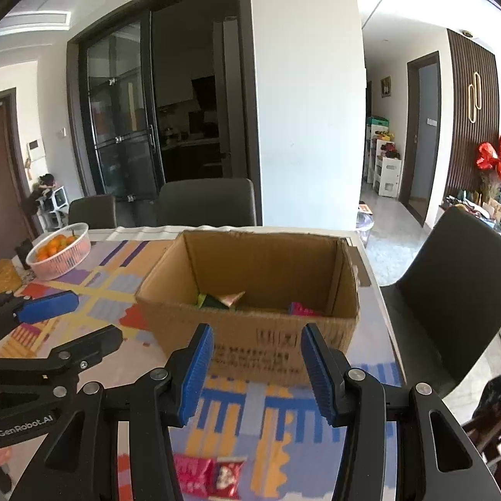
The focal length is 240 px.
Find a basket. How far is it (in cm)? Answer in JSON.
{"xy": [64, 261], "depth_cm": 52.3}
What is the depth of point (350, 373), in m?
0.075
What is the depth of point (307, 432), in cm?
23.3
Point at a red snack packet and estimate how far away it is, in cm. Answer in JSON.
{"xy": [229, 468], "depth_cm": 19.0}
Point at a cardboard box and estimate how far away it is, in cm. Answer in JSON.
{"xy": [278, 270], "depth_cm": 35.0}
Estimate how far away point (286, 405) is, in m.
0.268
